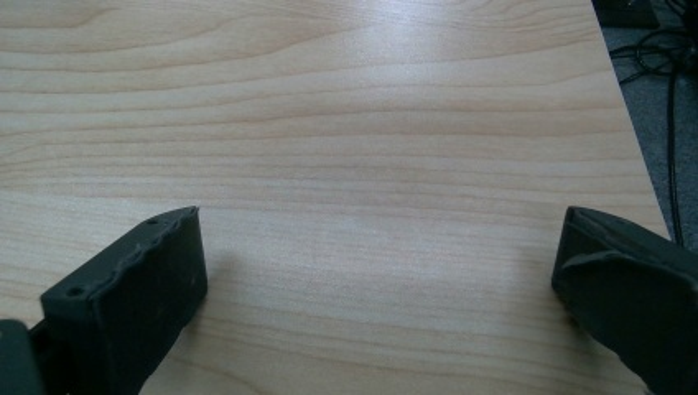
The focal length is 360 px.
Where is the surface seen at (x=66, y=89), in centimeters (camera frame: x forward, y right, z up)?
(12.8, -10.2, 3.9)

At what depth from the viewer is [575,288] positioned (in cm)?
7.8

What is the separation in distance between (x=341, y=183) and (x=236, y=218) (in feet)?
0.11

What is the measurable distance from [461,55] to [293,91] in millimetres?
65

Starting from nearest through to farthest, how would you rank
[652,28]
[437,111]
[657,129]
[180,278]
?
[180,278] < [437,111] < [657,129] < [652,28]

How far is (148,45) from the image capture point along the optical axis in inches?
5.45

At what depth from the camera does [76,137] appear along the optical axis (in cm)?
11.9

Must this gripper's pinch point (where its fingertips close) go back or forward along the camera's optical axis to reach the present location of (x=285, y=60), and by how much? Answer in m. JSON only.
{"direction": "forward", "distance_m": 0.023}

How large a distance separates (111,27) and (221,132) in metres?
0.07

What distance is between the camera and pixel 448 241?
0.339 ft

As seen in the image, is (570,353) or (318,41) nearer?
(570,353)

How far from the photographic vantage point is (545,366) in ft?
0.29

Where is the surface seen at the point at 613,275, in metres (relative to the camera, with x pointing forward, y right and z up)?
(0.067, 0.050, -0.015)

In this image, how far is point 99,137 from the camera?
0.12m

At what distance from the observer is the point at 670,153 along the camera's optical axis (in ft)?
3.29

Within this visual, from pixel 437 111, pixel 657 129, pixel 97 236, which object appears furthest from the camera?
pixel 657 129

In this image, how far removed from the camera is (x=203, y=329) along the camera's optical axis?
9.3cm

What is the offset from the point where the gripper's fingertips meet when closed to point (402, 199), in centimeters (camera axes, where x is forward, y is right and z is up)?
(-0.3, 0.8, 0.6)

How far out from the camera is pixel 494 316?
0.309 feet

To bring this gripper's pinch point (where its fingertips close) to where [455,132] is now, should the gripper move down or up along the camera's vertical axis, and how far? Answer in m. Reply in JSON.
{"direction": "up", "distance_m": 0.028}

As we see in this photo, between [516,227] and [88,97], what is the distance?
0.15 metres

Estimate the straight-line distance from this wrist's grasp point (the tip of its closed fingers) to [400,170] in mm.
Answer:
17

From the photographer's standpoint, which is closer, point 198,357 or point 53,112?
point 198,357

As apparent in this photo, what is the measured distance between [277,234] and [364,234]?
1.00 inches

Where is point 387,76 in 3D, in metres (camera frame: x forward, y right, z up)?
(0.131, 0.014, 0.044)

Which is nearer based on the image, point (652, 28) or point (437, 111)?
point (437, 111)

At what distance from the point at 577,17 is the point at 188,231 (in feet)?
0.55
